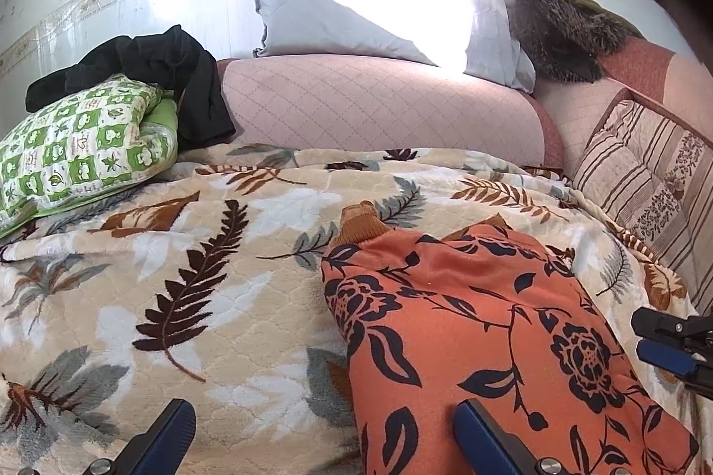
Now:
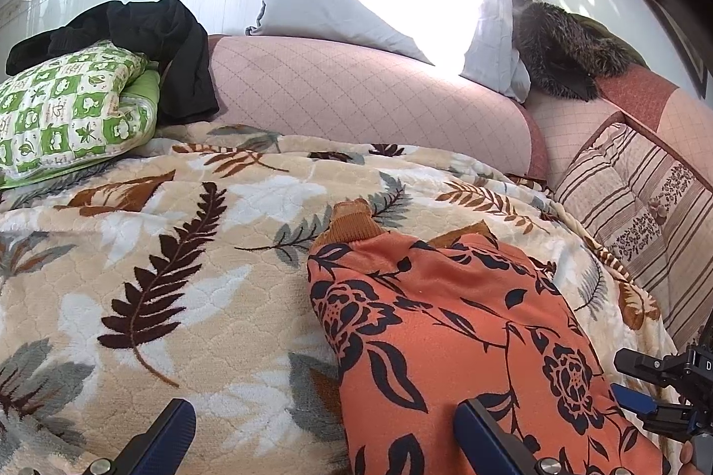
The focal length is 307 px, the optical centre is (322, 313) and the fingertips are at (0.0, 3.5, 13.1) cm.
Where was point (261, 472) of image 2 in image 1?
[276, 454]
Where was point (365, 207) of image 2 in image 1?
[370, 209]
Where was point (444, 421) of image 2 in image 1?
[439, 396]
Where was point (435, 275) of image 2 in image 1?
[443, 266]
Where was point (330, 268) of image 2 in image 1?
[341, 267]
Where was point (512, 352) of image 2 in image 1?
[517, 331]
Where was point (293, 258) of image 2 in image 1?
[311, 262]
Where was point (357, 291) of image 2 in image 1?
[363, 284]
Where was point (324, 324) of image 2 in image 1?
[336, 318]
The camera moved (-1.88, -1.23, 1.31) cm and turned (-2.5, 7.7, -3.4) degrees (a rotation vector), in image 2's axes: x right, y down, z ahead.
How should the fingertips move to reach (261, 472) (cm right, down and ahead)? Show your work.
Same point in image 1: (276, 454)
Lens distortion: significant, but it mostly cancels in the depth
Corrected for the turn = (276, 454) rotated by (2.5, -7.7, 3.4) degrees = (226, 438)
Parallax in x = 226 - 261 = -35 px
Pixels from centre = 226 - 322 = -96 px
Depth = (focal length * move right - pixels from centre * move ahead) / parallax = (307 * (-1.88) - (-96) * 1.31) / (-35) = (-577.16 - (-125.76)) / (-35) = -451.4 / (-35) = 12.9 cm
Right of the camera ≈ -2.9 cm
Down from the camera ≈ 7.5 cm
Offset = (right, down, depth) - fingertips = (-2.9, 7.5, 12.9) - (0.0, 3.5, 13.1) = (-2.9, 4.0, -0.2) cm
Between the fingers? no
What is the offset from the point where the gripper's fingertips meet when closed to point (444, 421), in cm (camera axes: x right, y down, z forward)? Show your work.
Same point in image 1: (439, 396)
Lens distortion: too large to triangulate
Depth by eye ≈ 11.0 cm
Right of the camera ≈ 4.8 cm
Down from the camera ≈ 4.3 cm
Offset = (right, down, depth) - fingertips = (4.8, 4.3, 11.0) - (0.0, 3.5, 13.1) = (4.8, 0.8, -2.1) cm
Between the fingers? maybe
